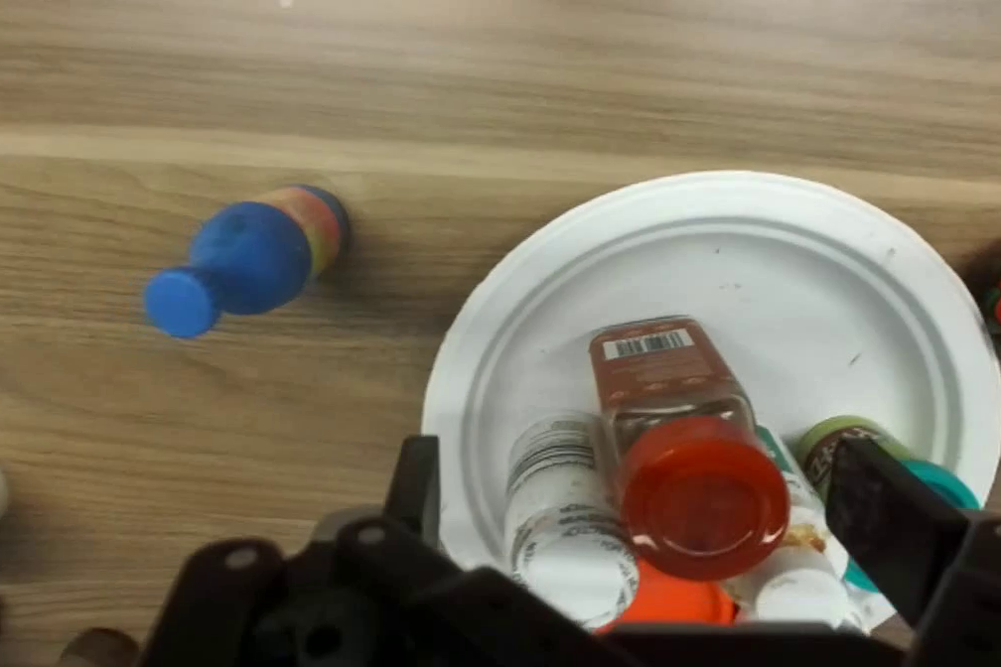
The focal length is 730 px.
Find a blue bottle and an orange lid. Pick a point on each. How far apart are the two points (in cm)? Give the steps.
Blue bottle: at (273, 239), depth ~ 20.9 cm
Orange lid: at (706, 492), depth ~ 18.7 cm
Difference in the image plane ~ 13.6 cm
Depth difference = 20.9 - 18.7 = 2.2 cm
Straight-line distance = sqrt(difference in the image plane**2 + depth difference**2) = sqrt(13.6**2 + 2.2**2) = 13.8 cm
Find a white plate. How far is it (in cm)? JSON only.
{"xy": [834, 309], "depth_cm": 27.4}
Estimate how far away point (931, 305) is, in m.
0.26
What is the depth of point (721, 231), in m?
0.26
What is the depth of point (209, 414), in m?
0.31
